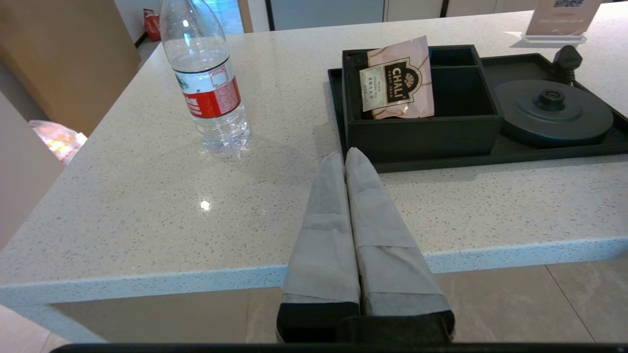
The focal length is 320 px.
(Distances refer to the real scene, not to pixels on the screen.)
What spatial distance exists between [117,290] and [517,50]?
28.48 inches

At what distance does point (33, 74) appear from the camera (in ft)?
4.831

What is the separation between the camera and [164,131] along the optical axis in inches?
17.95

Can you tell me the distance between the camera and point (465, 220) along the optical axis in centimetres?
32.1

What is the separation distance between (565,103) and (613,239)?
198 mm

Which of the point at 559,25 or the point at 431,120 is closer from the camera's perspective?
the point at 431,120

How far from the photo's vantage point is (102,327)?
14.60 inches

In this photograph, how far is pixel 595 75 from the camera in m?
0.500

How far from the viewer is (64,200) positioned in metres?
0.367

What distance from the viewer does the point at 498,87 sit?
45.3cm

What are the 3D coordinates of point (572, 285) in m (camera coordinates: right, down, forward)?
(0.927, 0.384, 1.119)

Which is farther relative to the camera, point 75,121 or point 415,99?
point 75,121

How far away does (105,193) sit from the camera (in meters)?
0.371

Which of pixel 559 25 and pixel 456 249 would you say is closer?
pixel 456 249

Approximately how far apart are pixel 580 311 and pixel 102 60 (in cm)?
276.5

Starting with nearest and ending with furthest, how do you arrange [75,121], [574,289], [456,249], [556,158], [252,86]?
1. [456,249]
2. [556,158]
3. [252,86]
4. [574,289]
5. [75,121]

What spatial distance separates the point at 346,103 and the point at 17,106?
180.2cm

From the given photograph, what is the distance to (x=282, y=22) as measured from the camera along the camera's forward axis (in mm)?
1758

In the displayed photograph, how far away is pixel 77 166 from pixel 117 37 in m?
2.381

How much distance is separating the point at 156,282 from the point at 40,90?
1746 millimetres

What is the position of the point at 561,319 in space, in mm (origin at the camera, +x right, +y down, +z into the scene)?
(826, 475, 1043)

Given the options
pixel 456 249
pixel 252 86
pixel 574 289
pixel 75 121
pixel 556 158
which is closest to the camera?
pixel 456 249

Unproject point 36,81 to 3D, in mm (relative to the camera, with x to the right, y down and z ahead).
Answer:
(-1314, -459, 1486)
